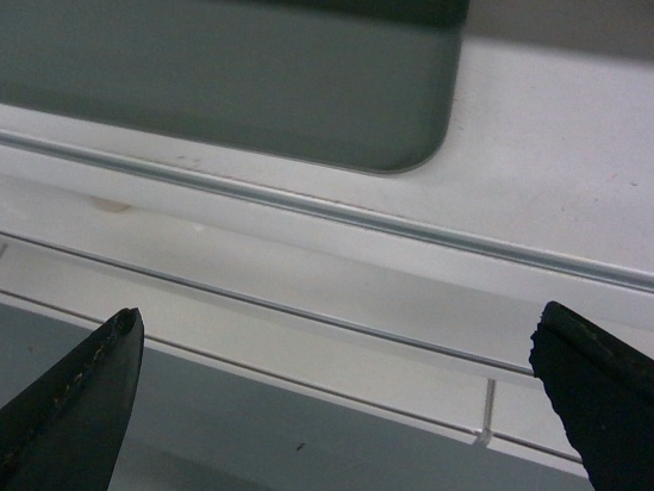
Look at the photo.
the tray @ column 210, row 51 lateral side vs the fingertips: Left
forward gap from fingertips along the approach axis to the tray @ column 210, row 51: 245 mm
